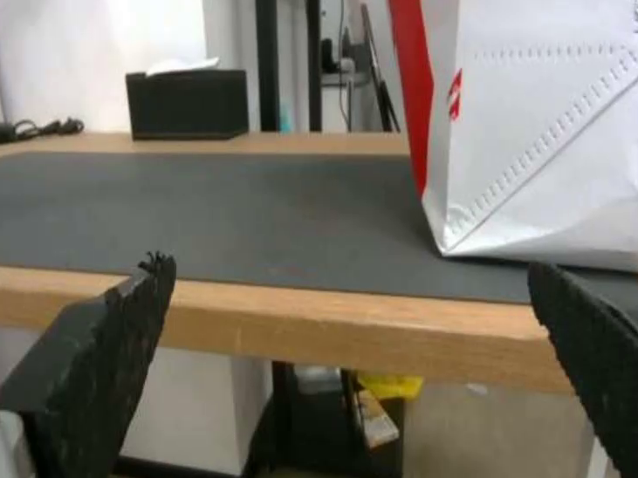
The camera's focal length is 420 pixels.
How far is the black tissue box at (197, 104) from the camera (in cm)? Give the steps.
Real size ≈ 22.3 cm
Opposite edges: (129, 107), (247, 102)
Size in the image = sqrt((247 - 129)^2 + (107 - 102)^2) = 118 px
Distance = focal length * real size / size in the image = 420 * 22.3 / 118 = 79.4 cm
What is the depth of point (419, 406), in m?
1.466
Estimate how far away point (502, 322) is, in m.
0.205
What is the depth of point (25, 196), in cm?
44.8
